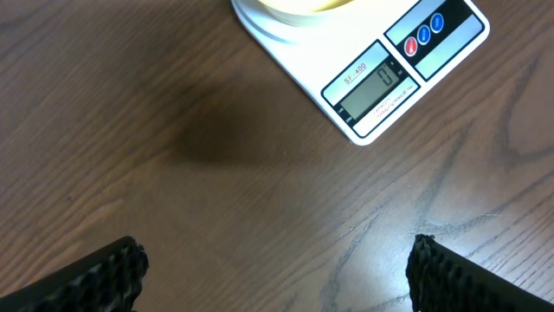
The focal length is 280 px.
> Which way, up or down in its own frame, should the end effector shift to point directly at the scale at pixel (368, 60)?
Go up.
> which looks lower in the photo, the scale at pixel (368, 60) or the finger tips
In the photo, the finger tips appear lower than the scale at pixel (368, 60).
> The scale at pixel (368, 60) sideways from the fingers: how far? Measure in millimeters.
76 millimeters right, roughly.
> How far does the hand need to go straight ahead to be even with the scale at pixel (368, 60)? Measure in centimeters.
Around 17.8 centimeters forward.
